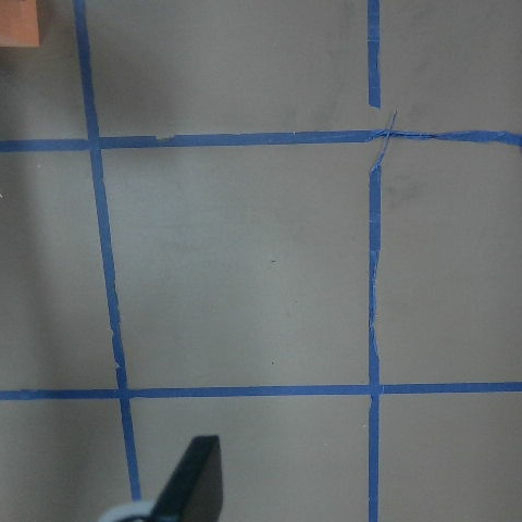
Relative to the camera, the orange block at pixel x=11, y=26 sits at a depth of 38.7 centimeters.
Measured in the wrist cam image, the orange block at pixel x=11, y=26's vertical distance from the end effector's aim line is 21.5 centimeters up.
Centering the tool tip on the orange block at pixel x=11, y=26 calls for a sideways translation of 26.3 centimeters left.
